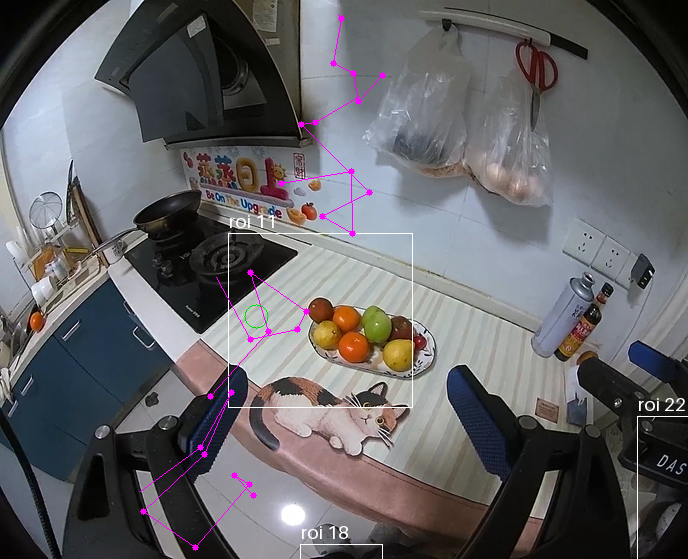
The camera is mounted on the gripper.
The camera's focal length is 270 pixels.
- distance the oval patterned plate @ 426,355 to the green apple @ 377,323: 0.134 m
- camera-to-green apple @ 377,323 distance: 0.512 m
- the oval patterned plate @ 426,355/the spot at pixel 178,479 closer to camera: the spot at pixel 178,479
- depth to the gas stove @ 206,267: 0.723 m
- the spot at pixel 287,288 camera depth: 0.702 m
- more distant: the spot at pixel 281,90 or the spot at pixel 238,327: the spot at pixel 238,327
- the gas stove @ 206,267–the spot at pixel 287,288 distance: 0.276 m
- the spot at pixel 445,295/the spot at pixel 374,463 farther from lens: the spot at pixel 445,295
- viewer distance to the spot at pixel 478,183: 0.459 m
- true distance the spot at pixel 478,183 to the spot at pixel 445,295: 0.331 m
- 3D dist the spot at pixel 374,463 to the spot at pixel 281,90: 0.762 m
